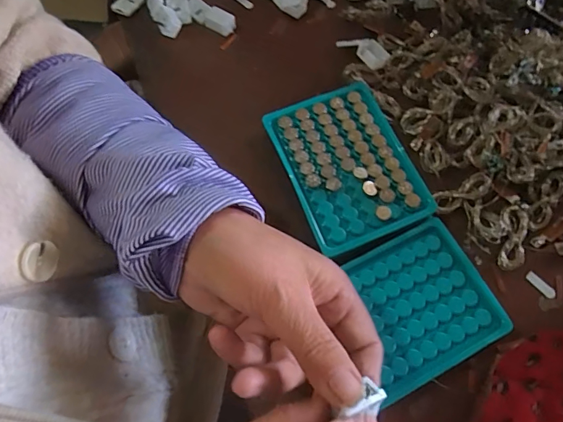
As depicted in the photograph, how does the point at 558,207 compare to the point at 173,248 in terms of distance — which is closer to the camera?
the point at 173,248

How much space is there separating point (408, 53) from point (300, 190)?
164mm

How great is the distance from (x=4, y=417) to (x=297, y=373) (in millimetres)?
134

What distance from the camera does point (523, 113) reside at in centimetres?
31.6

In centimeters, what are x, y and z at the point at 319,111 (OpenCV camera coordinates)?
(3.3, -8.3, 34.7)

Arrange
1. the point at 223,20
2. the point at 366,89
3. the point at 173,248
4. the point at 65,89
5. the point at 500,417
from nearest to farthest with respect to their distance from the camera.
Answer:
the point at 173,248 → the point at 500,417 → the point at 65,89 → the point at 366,89 → the point at 223,20

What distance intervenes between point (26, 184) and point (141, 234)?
0.234 ft

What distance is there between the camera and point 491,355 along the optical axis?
0.929 ft

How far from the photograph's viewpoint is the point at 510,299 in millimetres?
296

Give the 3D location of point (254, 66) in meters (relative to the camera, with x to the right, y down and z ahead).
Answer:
(-0.024, -0.136, 0.396)

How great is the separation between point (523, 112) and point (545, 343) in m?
0.177

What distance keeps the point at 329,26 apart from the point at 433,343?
1.002ft

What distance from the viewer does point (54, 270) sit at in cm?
25.4

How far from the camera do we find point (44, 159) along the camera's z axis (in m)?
0.265

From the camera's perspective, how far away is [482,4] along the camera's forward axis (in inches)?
14.19

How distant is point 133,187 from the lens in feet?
0.781

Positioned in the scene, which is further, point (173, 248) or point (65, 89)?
point (65, 89)

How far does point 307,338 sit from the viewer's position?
205 millimetres

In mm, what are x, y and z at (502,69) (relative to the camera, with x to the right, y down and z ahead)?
(189, -121, 336)

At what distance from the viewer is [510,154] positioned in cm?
31.0

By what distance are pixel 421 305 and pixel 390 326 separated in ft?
0.090

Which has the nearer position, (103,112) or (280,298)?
(280,298)

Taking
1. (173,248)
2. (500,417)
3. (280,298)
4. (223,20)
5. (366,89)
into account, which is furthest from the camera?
(223,20)
